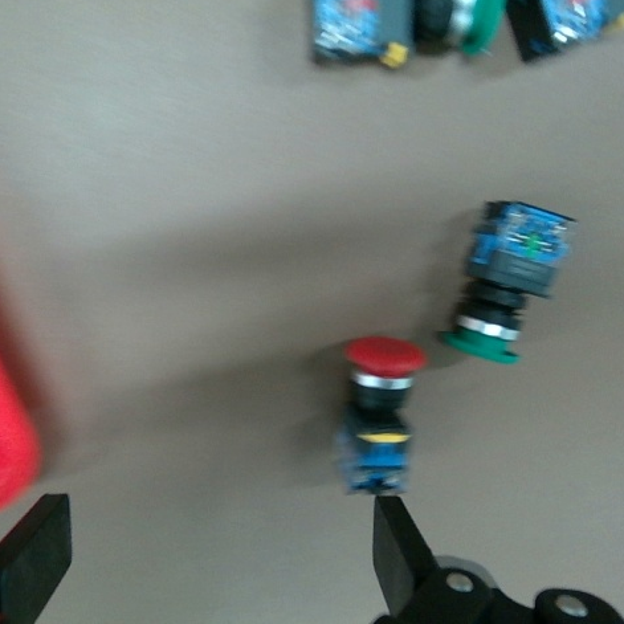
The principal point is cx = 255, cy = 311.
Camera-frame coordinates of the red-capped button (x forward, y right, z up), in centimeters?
[25.5, 6.7, -2.3]

